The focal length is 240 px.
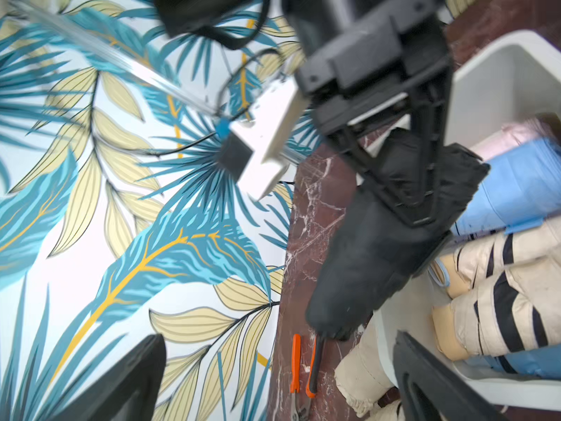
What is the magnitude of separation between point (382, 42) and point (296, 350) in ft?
1.91

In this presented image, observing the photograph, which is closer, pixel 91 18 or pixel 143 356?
pixel 143 356

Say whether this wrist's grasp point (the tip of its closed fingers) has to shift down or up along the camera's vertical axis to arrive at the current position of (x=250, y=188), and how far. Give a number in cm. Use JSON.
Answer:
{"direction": "up", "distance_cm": 6.5}

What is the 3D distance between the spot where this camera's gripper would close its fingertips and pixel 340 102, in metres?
0.11

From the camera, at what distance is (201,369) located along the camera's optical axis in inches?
22.94

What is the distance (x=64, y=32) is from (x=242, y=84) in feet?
1.74

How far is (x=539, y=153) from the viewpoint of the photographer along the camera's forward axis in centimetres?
23.7

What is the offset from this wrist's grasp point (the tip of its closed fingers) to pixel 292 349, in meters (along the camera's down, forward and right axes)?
(0.274, 0.493, 0.030)

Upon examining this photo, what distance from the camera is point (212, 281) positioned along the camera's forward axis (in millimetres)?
672

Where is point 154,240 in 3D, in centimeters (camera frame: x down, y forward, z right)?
(7.6, 63.4, -34.2)

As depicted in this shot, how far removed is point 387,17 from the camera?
0.10 m

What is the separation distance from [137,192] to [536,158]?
2.544 ft

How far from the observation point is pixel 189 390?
21.87 inches

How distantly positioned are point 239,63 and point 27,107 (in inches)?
22.11

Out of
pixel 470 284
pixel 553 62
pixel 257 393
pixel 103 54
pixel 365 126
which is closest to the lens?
pixel 365 126

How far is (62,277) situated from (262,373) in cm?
53.5

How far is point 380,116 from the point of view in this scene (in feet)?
0.40

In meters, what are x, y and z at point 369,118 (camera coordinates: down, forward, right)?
(-0.045, 0.124, 0.046)

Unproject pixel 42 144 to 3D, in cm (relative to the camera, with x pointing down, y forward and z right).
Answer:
(-15.6, 58.1, -59.8)

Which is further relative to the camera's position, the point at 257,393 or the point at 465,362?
the point at 257,393

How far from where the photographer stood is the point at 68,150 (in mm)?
604

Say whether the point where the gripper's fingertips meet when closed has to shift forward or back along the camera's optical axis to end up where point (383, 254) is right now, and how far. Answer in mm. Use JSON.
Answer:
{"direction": "forward", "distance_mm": 59}

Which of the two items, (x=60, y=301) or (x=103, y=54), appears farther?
(x=103, y=54)

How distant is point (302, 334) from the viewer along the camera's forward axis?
57.6 cm

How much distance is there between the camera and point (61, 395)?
453 millimetres

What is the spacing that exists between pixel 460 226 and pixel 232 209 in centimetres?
62.2

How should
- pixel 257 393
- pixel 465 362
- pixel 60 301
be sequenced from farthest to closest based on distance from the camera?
pixel 257 393, pixel 60 301, pixel 465 362
